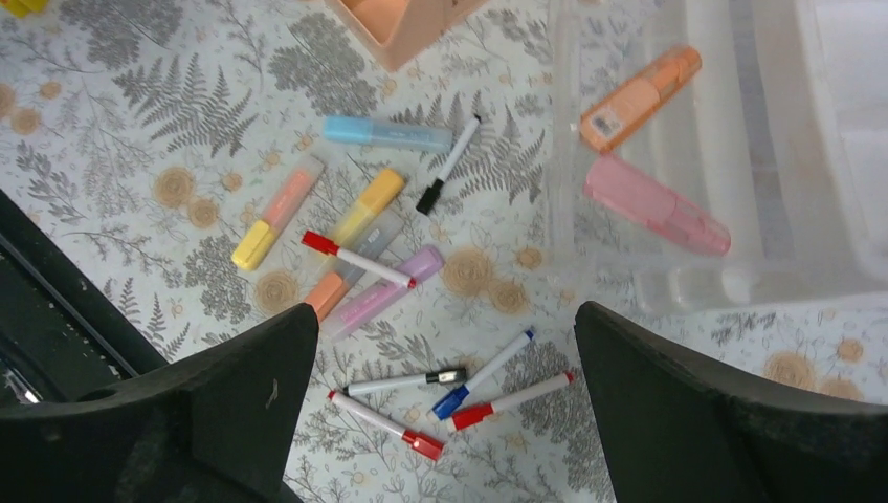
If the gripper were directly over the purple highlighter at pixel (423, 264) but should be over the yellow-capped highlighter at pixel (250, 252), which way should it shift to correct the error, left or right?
left

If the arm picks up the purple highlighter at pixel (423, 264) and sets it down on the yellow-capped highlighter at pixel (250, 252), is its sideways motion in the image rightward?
no

